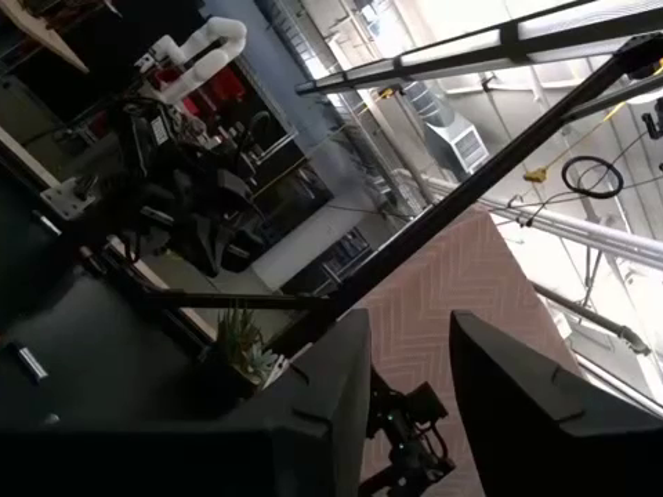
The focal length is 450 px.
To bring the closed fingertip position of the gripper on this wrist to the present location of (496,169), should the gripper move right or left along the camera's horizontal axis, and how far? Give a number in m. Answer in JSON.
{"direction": "right", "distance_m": 0.290}

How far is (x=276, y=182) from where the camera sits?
4785 millimetres

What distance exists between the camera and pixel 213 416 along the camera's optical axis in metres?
0.672

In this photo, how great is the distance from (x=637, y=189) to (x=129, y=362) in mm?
3486

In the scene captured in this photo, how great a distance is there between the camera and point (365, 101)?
483.9 centimetres

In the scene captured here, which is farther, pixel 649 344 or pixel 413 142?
pixel 413 142

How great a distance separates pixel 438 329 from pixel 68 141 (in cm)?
307.6

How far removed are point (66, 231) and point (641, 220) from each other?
3622 mm

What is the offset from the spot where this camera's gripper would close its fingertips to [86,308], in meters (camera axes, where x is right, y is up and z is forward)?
(-0.329, -0.057, 0.481)

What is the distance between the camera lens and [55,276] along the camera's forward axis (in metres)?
0.577

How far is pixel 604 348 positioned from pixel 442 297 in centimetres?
347.8

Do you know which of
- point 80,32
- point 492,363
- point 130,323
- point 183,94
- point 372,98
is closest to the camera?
point 492,363

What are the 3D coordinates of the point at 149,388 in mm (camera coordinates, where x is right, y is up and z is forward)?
(-228, -177, 577)

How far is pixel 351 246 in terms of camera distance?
4982 mm

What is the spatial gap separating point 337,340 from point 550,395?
39mm

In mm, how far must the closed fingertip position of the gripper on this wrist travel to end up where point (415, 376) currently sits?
1640

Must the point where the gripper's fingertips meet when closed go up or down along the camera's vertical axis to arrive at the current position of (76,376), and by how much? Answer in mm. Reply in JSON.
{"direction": "down", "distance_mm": 111}

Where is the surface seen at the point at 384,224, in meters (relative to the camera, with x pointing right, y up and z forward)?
(0.615, 0.275, 5.089)

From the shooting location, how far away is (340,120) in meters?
4.937

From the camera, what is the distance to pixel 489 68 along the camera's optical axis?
7.093 feet

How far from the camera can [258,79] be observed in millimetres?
4684

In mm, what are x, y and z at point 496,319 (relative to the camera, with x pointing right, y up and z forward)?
(693, -298, 1824)

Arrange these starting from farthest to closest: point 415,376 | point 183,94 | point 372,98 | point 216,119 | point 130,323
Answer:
point 372,98 → point 216,119 → point 183,94 → point 415,376 → point 130,323

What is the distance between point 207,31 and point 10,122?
149.0 centimetres

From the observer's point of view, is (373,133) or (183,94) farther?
(373,133)

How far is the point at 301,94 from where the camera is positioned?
4809 millimetres

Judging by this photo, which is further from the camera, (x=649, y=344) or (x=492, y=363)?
(x=649, y=344)
